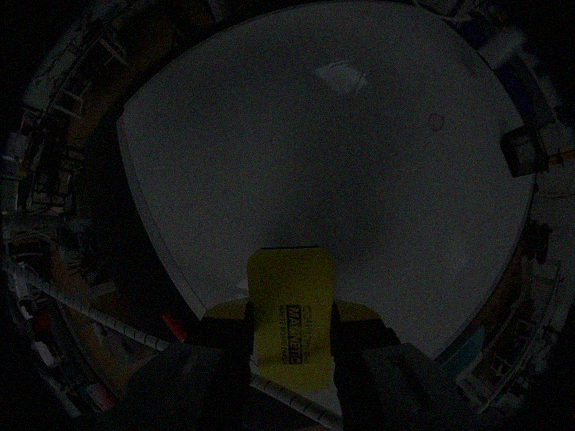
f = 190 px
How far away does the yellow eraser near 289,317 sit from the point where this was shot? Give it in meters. Roughly 0.090 m.
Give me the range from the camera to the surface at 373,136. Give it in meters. Roughly 0.163 m.
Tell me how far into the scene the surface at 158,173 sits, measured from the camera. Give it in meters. Roughly 0.168 m.
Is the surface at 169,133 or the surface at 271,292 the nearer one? The surface at 271,292.
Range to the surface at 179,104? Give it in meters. Roughly 0.170 m.
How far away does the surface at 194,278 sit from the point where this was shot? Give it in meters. Roughly 0.164 m.
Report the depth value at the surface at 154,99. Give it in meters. Roughly 0.171 m.
